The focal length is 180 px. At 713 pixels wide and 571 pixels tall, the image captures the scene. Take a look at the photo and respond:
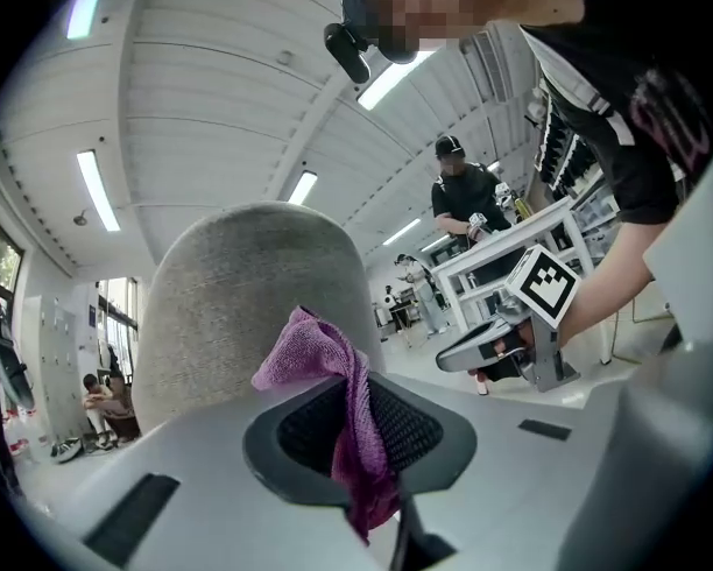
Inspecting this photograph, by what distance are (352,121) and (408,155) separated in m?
1.393

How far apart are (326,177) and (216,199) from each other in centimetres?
161.0

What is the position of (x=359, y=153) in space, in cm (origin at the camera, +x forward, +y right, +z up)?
(230.1, 5.1, 200.7)

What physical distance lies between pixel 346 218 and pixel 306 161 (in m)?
1.650

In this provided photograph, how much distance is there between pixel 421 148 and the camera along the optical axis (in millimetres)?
2662

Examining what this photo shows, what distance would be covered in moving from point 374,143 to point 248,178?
6.160 ft

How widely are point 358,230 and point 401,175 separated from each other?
1.591m

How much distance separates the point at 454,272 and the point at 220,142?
2440 millimetres

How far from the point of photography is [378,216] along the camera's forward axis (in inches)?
158.10

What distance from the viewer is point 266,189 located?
6.407ft

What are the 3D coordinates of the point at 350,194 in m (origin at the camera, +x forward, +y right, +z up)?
(3.014, -0.114, 1.681)

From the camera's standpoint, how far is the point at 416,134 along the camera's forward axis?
2.347 metres

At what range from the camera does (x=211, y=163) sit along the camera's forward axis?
4.499 ft

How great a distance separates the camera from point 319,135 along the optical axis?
1.787m

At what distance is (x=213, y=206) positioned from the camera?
182.6 centimetres

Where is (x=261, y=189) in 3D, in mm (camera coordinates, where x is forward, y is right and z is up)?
(1976, -1243, 1268)

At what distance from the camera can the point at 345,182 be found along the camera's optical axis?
2.718 m

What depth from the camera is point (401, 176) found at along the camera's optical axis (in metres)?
3.109
